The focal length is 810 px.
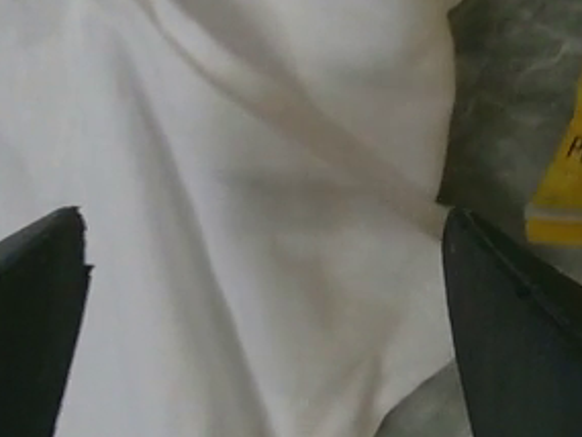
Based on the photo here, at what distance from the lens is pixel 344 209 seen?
7.58 inches

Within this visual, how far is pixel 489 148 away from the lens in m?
0.206

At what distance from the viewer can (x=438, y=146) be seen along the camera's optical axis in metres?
0.184

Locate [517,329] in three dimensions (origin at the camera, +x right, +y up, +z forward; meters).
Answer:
(0.028, -0.013, 0.100)

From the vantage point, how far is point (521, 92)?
7.84 inches

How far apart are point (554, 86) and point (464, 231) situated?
0.084 m

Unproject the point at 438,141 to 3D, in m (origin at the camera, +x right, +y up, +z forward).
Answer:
(0.034, 0.018, 0.183)

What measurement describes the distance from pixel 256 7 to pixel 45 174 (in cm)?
10.3

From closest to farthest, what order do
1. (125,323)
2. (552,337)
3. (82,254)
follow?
(552,337) < (82,254) < (125,323)

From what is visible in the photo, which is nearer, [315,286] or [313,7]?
[313,7]

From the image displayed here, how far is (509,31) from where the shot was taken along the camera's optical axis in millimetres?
195

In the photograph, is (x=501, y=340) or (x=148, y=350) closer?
(x=501, y=340)

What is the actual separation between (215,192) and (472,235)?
0.103 meters

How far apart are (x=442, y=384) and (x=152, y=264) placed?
9.0 cm

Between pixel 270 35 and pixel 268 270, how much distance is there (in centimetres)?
6.6

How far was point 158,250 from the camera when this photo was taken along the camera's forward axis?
0.783ft

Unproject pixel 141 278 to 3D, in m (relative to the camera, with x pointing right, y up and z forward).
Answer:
(-0.044, -0.018, 0.242)

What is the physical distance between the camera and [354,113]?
0.575 ft

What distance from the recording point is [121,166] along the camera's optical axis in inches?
9.18

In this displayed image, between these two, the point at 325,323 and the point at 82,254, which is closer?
the point at 82,254

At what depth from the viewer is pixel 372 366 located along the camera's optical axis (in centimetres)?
22.1

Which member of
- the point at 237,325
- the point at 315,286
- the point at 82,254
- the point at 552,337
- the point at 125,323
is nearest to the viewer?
the point at 552,337

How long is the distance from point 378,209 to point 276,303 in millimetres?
42
